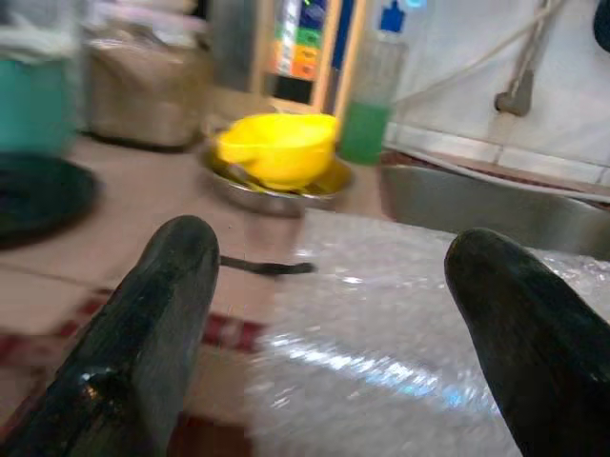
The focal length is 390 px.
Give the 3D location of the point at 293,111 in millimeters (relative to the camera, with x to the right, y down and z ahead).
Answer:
(-19, -157, 521)

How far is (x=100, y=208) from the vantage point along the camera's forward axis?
1.015 feet

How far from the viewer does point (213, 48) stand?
0.44 meters

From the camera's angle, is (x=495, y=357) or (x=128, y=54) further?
(x=128, y=54)

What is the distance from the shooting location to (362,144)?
0.53 meters

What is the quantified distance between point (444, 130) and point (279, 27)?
35.8 centimetres

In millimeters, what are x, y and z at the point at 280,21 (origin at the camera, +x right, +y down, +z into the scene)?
(-32, -255, 472)

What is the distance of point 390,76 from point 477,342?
0.46 m

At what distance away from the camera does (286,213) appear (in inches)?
13.02

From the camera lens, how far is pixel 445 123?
0.68 m

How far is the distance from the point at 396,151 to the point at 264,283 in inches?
17.83

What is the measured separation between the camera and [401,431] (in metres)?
0.20

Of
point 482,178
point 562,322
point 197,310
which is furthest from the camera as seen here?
point 482,178

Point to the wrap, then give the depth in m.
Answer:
(400, 324), 0.225 m

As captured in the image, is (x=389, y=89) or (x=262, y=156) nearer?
(x=262, y=156)

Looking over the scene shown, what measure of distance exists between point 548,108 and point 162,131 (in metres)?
0.63

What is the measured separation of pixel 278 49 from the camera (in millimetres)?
486

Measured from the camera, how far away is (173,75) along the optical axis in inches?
15.73
